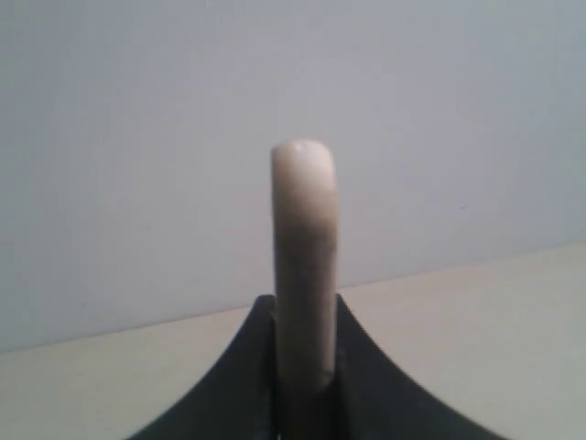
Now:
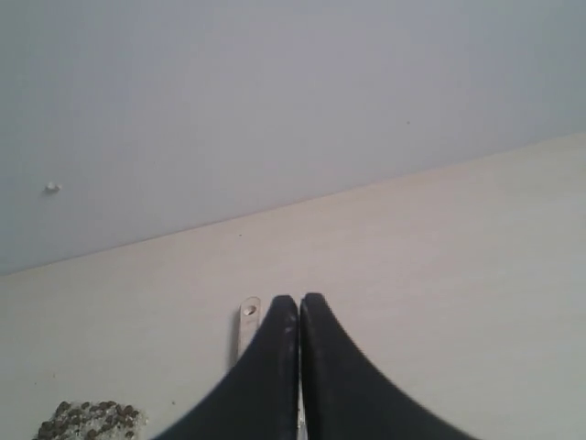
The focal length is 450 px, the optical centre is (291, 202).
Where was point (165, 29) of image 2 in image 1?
[197, 76]
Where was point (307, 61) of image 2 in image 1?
[365, 134]
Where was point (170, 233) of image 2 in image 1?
[150, 332]
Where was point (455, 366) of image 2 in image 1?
out of view
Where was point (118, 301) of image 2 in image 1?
out of view
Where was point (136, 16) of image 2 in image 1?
[162, 53]
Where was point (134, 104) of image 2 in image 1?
[134, 165]
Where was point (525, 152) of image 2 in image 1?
[576, 253]
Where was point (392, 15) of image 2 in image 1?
[469, 93]
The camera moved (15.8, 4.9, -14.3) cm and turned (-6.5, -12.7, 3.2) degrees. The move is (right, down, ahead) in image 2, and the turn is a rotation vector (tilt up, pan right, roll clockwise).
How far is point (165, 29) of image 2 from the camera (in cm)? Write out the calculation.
Same point in image 1: (197, 76)
Lens distortion: small
Without the rotation = (197, 76) rotated by (6.5, 12.7, -3.2) degrees = (288, 25)
Parallax in x = 288 - 165 = 123 px
Pixels from centre = 288 - 291 = -3 px
Depth = (focal length * move right - pixels from centre * move ahead) / parallax = (450 * 15.8 - (-3) * (-14.3)) / 123 = (7110 - 42.9) / 123 = 7067.1 / 123 = 57.5 cm
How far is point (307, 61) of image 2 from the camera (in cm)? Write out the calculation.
Same point in image 1: (365, 134)
Lens distortion: small
Without the rotation = (365, 134) rotated by (6.5, 12.7, -3.2) degrees = (471, 67)
Parallax in x = 471 - 307 = 164 px
Pixels from centre = 471 - 291 = 180 px
Depth = (focal length * move right - pixels from centre * move ahead) / parallax = (450 * 15.8 - 180 * (-14.3)) / 164 = (7110 - (-2574)) / 164 = 9684 / 164 = 59.0 cm
